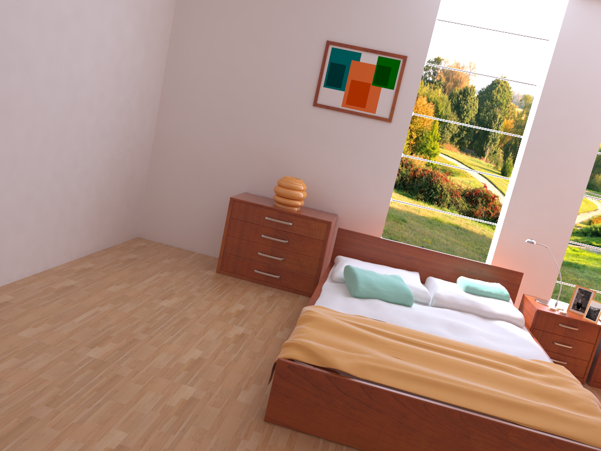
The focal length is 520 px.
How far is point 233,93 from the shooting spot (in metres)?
4.32

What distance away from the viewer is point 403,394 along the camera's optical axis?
2.14 metres

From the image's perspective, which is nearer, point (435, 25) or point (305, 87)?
point (305, 87)

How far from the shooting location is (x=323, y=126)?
4.23 metres

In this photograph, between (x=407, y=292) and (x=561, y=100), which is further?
(x=561, y=100)

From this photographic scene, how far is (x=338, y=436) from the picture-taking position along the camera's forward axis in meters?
2.21

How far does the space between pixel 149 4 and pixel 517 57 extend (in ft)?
13.3

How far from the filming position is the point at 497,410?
2156 millimetres

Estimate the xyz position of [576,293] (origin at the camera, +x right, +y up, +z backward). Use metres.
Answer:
(1.90, -0.47, -3.58)

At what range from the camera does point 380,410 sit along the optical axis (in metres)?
2.16

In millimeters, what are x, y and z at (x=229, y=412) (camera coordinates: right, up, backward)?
(-309, -817, -2274)

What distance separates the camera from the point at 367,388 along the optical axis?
85.0 inches

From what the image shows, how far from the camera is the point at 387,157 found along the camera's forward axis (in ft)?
13.7

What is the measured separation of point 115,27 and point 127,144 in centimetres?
89

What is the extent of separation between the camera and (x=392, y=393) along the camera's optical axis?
2.14 metres

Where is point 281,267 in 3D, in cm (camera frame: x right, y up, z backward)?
(-15, -33, -405)

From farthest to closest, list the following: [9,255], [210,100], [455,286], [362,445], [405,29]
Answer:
[210,100] → [405,29] → [455,286] → [9,255] → [362,445]

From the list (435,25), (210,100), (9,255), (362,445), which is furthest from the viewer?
(435,25)

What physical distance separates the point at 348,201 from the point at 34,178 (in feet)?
7.58

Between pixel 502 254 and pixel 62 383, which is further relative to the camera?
pixel 502 254

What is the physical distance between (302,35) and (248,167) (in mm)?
1148

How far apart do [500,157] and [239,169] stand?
325 centimetres

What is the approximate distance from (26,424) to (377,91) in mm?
3262
